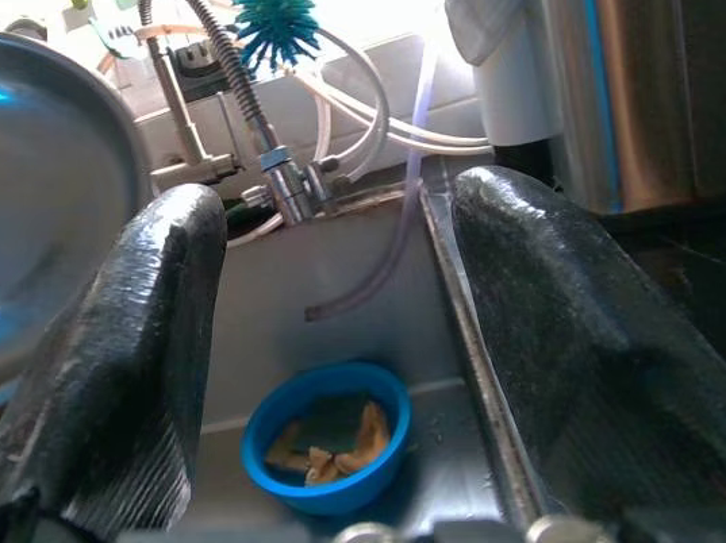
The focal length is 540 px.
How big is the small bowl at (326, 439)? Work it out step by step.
Physical size ≈ 14.9 cm
Edge pixels: (288, 504), (371, 365)
Apparent size = √((371 - 288)² + (504 - 365)²) = 162 px
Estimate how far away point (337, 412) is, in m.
0.529
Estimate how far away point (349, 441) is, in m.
0.489
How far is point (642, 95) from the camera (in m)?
0.269
